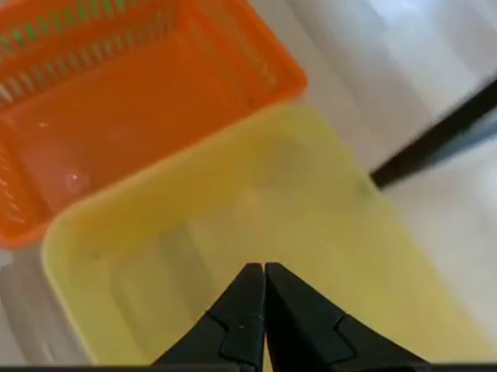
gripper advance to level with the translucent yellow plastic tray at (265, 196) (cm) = 12.2
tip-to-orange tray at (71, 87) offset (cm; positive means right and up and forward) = [-10.6, 4.5, 14.8]
